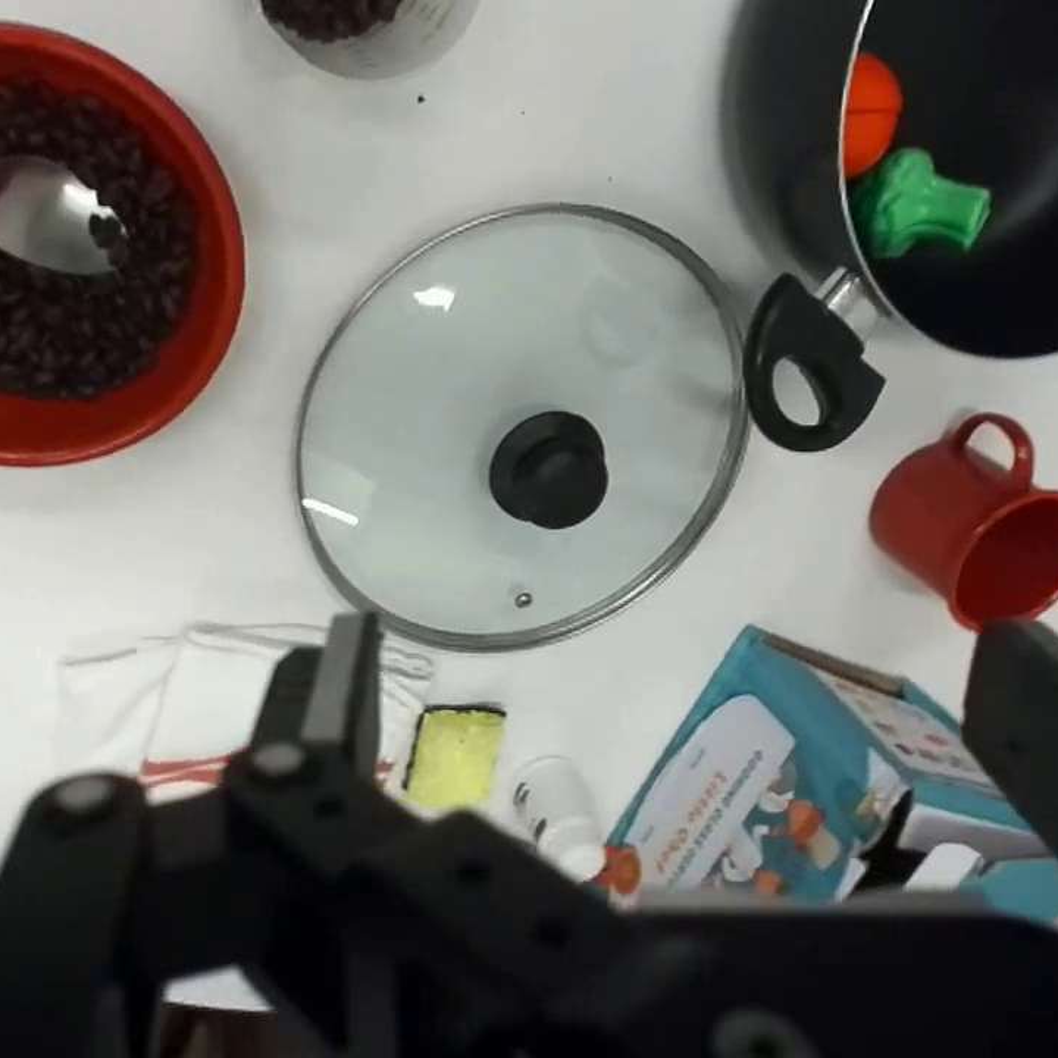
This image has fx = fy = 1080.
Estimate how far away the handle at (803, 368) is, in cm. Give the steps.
Actual span ≈ 5.9 cm
Opposite edges: (752, 419), (848, 324)
Apparent span = √((848 − 752)² + (419 − 324)²) = 135 px
Distance = focal length × actual span / apparent span = 1080 × 5.9 / 135 = 47.2 cm
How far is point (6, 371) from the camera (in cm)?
43.6
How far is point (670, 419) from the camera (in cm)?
57.4
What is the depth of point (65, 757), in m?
0.564
